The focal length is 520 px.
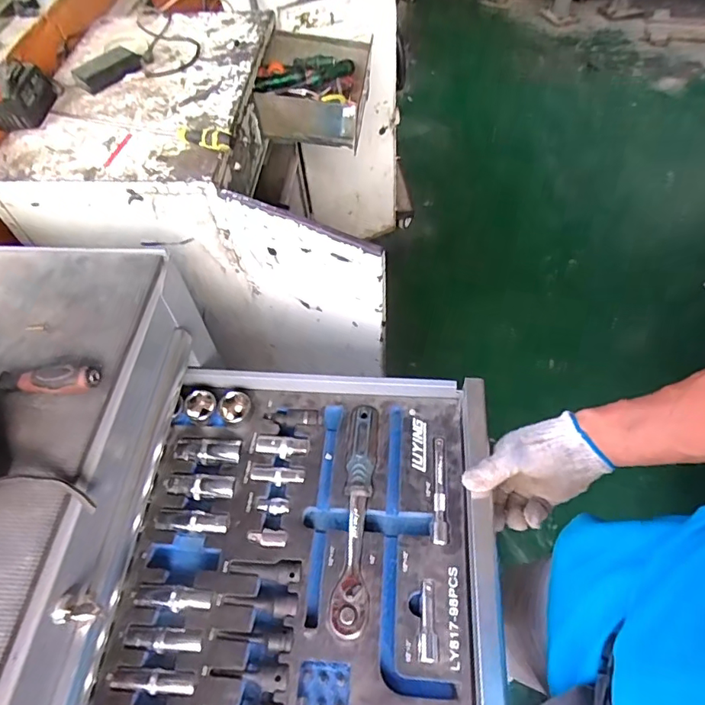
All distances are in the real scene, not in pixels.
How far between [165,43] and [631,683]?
3.919ft

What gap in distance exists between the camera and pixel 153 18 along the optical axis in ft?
3.433

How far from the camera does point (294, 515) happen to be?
1.902ft

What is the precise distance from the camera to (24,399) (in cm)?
46.6

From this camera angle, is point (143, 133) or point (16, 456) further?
point (143, 133)

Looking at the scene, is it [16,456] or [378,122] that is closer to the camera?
[16,456]

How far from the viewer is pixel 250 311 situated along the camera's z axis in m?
1.063

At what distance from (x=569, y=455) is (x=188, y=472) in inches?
16.67

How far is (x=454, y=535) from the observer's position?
55.9cm

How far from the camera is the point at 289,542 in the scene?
56.7 cm

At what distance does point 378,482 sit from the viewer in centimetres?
59.5

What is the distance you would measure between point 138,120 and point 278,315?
412mm

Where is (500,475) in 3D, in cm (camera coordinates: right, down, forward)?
(15.3, 12.7, 53.4)

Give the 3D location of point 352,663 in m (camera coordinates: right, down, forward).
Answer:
(0.000, 0.299, 0.498)

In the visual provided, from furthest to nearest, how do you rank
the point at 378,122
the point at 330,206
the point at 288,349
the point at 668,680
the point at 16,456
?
the point at 330,206 > the point at 378,122 > the point at 288,349 > the point at 16,456 > the point at 668,680

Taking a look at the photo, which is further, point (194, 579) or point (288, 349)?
point (288, 349)

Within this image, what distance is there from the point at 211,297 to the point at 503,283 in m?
1.352

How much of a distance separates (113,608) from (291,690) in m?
0.200

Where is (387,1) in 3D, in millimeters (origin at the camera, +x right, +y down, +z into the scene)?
(77, -777, 1146)

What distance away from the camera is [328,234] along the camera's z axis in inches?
29.18

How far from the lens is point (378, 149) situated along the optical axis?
1.532 metres

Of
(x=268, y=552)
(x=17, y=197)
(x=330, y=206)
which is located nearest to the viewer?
(x=268, y=552)

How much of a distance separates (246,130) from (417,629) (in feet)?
2.841
